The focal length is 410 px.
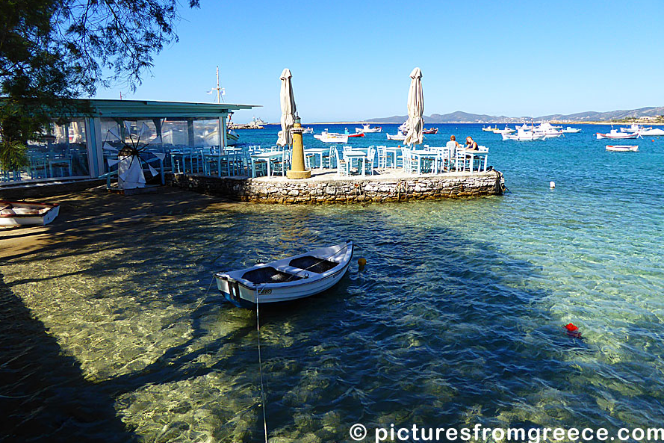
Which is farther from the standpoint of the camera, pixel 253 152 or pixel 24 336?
pixel 253 152

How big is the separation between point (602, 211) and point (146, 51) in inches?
591

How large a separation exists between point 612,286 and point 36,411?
8.99 m

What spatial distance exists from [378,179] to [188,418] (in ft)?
43.0

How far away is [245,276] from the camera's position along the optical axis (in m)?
6.96

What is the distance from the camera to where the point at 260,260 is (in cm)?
926

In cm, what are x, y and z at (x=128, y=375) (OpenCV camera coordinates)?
(-248, 187, 503)

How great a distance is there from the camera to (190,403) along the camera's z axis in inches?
180

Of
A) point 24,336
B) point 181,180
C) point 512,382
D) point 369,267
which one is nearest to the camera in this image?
point 512,382

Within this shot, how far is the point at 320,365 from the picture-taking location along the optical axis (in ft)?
17.4

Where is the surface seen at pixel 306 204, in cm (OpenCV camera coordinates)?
(-97, -66, 1586)

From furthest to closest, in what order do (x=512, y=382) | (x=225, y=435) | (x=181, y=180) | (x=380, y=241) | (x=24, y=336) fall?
(x=181, y=180) → (x=380, y=241) → (x=24, y=336) → (x=512, y=382) → (x=225, y=435)

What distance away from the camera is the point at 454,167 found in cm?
1872

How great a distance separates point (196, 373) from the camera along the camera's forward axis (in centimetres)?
511

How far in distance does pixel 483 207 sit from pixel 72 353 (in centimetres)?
1329

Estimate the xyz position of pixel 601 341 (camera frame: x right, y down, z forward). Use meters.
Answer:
(3.81, 1.69, 5.85)

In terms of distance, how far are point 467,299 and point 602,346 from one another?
2.05m

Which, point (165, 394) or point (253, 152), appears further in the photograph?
point (253, 152)

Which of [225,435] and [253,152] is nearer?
[225,435]

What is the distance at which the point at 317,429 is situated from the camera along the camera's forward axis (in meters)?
4.22

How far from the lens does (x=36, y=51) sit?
9.44 m

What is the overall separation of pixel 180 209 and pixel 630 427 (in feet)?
44.6

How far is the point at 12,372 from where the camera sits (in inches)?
197
